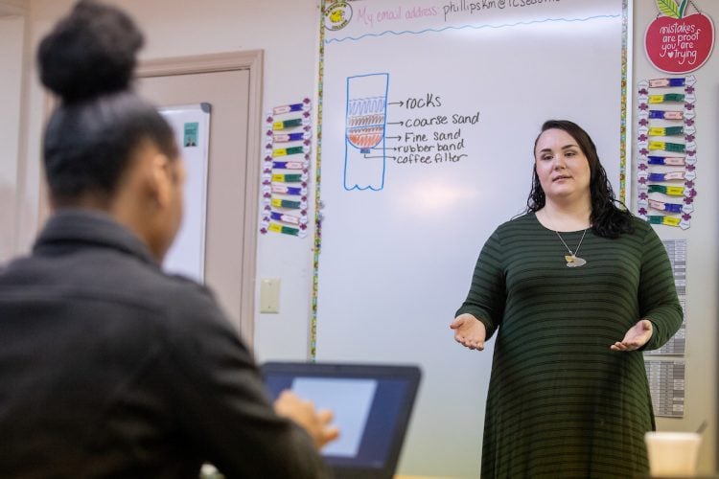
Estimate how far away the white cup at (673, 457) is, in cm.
127.7
